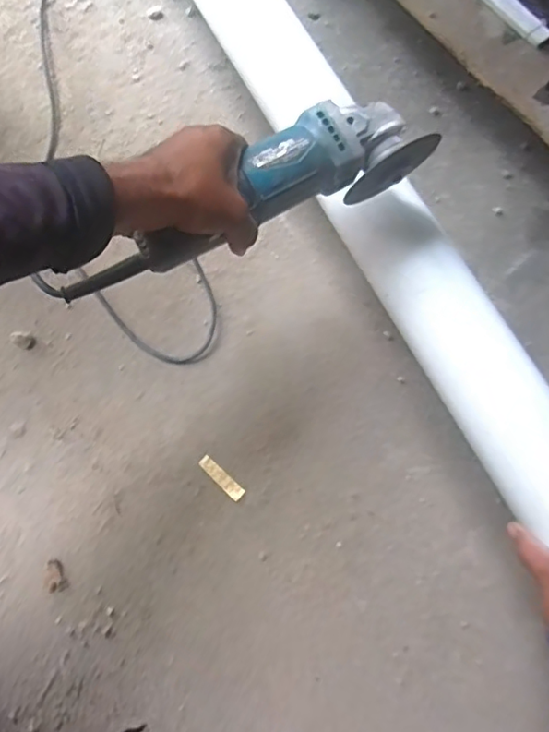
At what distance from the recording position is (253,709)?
1.995 feet

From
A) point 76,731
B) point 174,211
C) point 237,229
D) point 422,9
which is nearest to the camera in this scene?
point 174,211

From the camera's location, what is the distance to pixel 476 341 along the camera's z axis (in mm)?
516

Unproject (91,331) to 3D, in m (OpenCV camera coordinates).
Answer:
(-0.223, -0.043, 0.683)

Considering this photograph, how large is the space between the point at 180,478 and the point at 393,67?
613 mm

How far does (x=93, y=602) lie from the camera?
0.628 m

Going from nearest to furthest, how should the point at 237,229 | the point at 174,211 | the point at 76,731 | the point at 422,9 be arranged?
1. the point at 174,211
2. the point at 237,229
3. the point at 76,731
4. the point at 422,9

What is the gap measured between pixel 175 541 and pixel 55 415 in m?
0.202

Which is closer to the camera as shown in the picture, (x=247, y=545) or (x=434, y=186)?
(x=247, y=545)

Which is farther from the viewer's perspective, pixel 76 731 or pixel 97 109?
pixel 97 109

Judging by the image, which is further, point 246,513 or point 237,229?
point 246,513

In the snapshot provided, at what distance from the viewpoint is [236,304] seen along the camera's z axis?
0.694m

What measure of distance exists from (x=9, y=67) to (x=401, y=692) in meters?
0.910

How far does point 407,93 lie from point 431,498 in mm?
529

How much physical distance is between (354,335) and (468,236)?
193 mm

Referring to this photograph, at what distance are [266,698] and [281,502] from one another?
0.640 feet

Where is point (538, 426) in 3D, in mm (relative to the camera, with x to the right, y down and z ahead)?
(228, 51, 499)

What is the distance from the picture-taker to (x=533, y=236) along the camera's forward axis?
2.331 ft

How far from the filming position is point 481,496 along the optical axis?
66.0 centimetres

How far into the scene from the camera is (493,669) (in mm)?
625

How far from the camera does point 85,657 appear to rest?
62.0 cm

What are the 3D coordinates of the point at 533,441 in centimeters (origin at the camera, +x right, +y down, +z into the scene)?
(22.4, 6.4, 49.9)

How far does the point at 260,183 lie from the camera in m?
0.435
